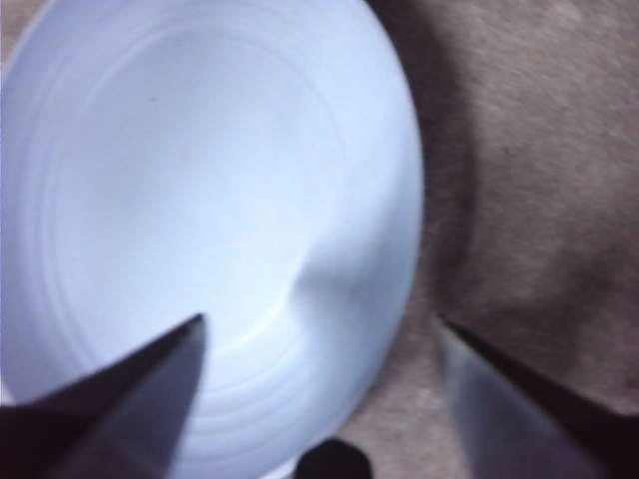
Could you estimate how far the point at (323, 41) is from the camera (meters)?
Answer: Maybe 0.150 m.
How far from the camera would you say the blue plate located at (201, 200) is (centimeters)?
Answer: Looks like 17.2 cm.
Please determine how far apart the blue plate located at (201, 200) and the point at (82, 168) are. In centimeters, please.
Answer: 6.6 cm
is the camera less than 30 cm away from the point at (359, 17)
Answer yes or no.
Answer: yes
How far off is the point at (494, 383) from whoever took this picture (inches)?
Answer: About 3.9 in from the camera.
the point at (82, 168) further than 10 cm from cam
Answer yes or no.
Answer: yes
